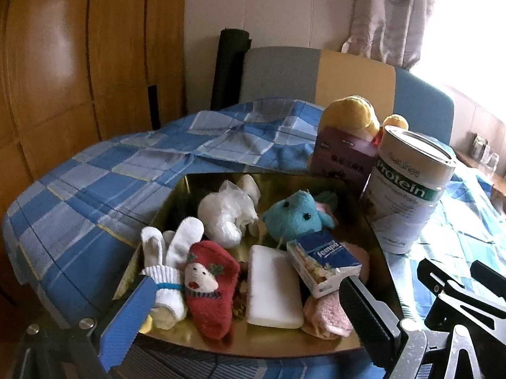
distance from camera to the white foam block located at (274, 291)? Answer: Around 0.208 meters
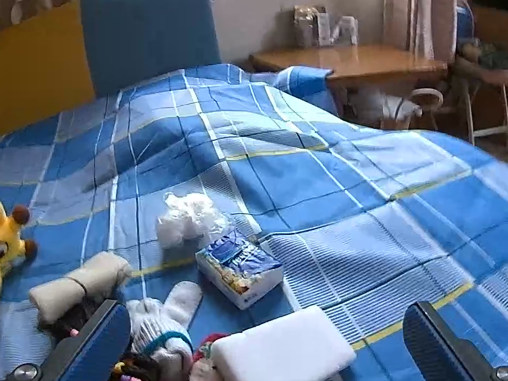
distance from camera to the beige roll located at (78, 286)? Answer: Around 0.244 meters
